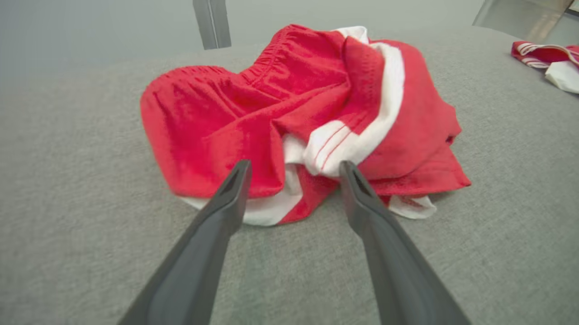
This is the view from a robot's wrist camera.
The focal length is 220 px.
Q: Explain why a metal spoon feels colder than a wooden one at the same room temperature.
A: Metal conducts heat away from your hand faster than wood does.
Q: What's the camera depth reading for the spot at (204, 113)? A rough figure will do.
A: 13 cm
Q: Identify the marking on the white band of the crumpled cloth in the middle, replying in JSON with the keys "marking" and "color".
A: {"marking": "thin stripes", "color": "red"}
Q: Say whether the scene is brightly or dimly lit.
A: brightly lit
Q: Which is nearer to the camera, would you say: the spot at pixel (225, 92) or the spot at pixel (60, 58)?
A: the spot at pixel (225, 92)
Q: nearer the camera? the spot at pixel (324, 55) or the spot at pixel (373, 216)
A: the spot at pixel (373, 216)
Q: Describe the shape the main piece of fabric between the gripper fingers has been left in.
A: an irregular, crumpled heap
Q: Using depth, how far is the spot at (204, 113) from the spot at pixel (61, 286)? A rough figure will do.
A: 11 cm
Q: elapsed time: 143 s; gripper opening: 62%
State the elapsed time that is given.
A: 143 s
